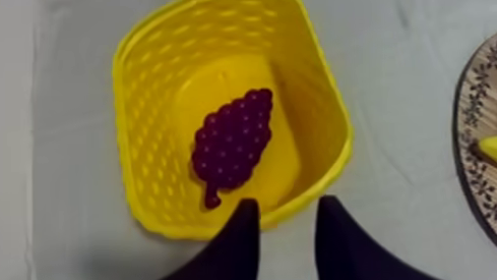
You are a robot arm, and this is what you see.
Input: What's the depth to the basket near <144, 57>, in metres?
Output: about 0.397 metres
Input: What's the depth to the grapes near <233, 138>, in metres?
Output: about 0.385 metres
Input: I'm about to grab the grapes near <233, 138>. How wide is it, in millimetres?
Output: about 68 millimetres
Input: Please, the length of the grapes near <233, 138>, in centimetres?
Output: about 11.7 centimetres
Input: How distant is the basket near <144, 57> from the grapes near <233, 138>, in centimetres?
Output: about 13.0 centimetres
